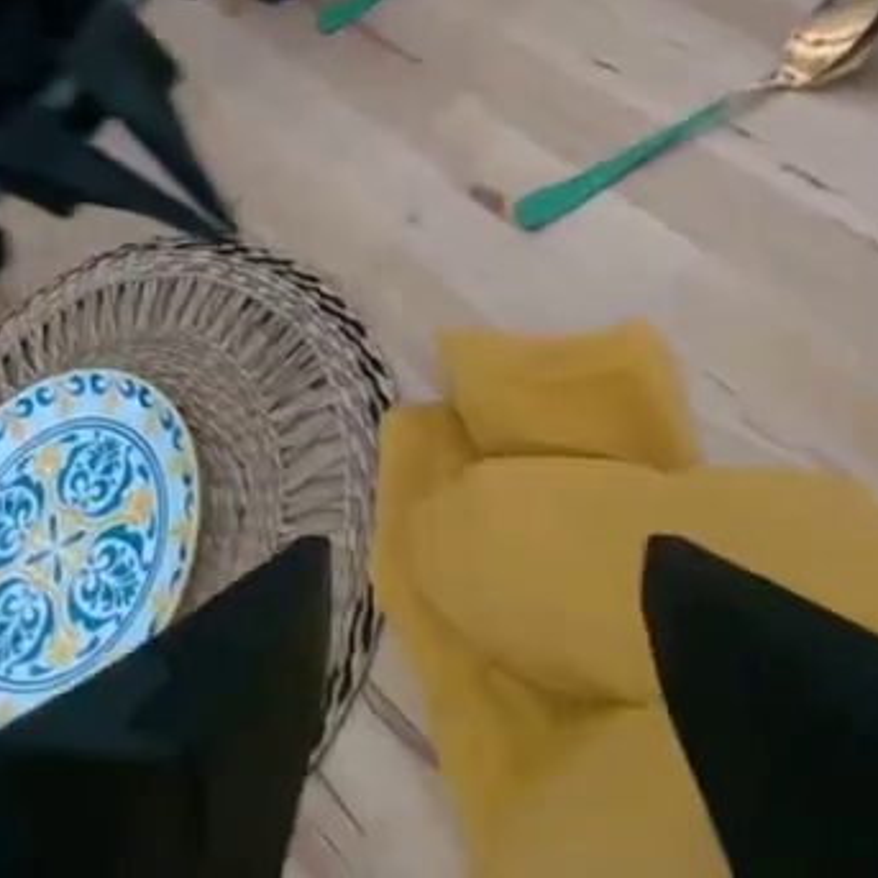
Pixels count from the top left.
Measured left/right from the fingertips, the cloth at pixel x=541, y=469 sits 1.9 inches right.
Measured left/right from the fingertips, the green handle at pixel x=551, y=200 sits 2.5 inches right.
Measured left/right from the fingertips, the spoon at pixel x=866, y=6 sits 7.5 inches right.
The depth at the green handle at pixel x=551, y=200 is 16.5 inches.
Looking through the camera, the cloth at pixel x=541, y=469 is about 14.0 inches away.
